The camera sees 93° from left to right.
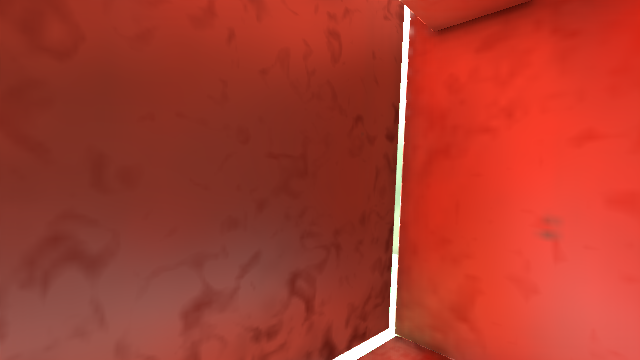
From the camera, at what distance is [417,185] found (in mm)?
338

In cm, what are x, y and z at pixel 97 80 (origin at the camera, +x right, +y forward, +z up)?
(-10.8, 14.8, 4.8)

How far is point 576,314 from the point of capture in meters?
0.239

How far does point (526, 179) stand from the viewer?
0.267 meters

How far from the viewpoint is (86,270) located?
14.7 cm

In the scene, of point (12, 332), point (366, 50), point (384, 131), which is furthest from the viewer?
point (384, 131)

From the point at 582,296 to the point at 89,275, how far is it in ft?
1.090

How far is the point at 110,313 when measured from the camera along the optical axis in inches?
6.06

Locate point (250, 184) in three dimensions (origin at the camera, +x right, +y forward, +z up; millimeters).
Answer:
(-48, 211, -3)

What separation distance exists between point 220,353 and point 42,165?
147mm

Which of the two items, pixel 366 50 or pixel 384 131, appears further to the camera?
pixel 384 131

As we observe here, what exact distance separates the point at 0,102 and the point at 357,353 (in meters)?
0.556

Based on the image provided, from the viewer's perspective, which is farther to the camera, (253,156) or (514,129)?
(514,129)

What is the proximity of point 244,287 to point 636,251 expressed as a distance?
280 millimetres

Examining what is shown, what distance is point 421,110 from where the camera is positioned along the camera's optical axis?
33.9 centimetres

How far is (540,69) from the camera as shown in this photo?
26.4 cm

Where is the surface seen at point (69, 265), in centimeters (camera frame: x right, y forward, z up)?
(-11.7, 14.2, -4.0)

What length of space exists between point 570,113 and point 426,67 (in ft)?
0.468

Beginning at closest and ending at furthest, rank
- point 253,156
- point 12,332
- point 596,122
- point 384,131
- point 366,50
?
1. point 12,332
2. point 253,156
3. point 596,122
4. point 366,50
5. point 384,131

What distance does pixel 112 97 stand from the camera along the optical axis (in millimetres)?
152

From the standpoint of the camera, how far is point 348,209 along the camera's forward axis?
288 mm

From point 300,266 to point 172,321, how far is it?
0.100 meters

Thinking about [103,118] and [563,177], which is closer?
[103,118]
